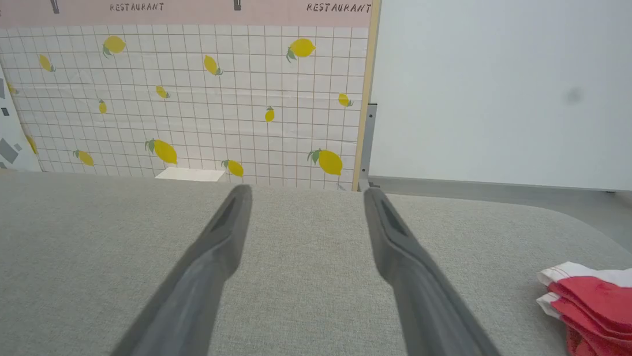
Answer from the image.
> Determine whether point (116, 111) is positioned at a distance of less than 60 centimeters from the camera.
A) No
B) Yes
A) No
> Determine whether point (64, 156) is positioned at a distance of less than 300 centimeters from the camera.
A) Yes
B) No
A) Yes
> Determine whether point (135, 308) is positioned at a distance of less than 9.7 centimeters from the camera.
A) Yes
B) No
B) No
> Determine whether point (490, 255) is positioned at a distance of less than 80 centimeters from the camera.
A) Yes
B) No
A) Yes
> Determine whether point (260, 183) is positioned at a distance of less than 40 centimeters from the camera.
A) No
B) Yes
A) No
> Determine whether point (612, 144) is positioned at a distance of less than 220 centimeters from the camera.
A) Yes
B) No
A) Yes
